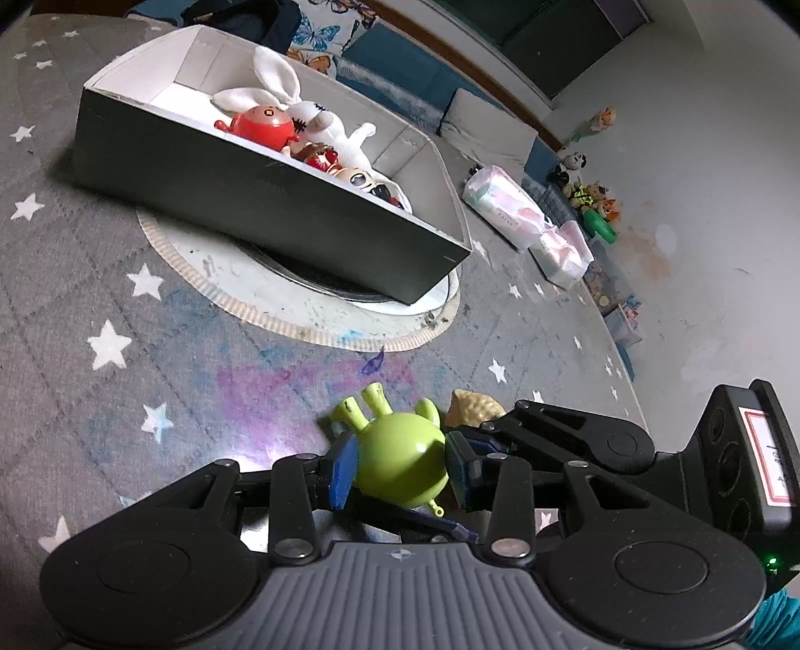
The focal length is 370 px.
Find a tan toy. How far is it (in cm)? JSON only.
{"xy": [474, 408], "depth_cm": 23.2}
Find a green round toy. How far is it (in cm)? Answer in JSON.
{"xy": [403, 468], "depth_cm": 15.1}
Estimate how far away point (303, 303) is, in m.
0.23
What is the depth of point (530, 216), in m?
0.49
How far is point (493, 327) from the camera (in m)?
0.36
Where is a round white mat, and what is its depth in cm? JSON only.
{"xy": [225, 280], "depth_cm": 20.1}
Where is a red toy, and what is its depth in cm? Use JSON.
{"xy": [261, 122], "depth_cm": 21.8}
